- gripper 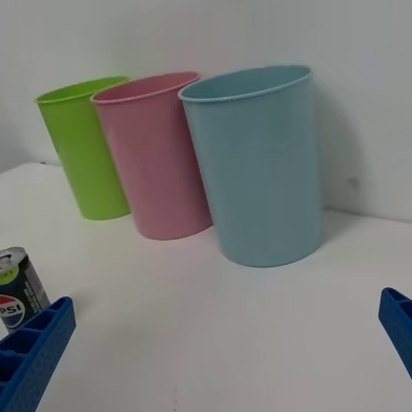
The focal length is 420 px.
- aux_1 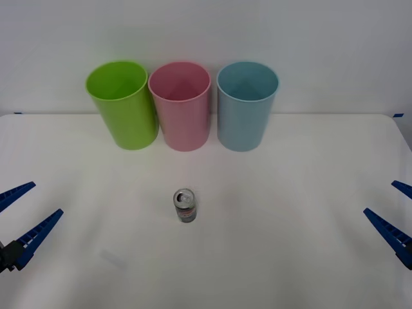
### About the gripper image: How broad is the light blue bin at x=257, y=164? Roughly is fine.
To fit around the light blue bin at x=257, y=164, the fingers should spread 15 centimetres.

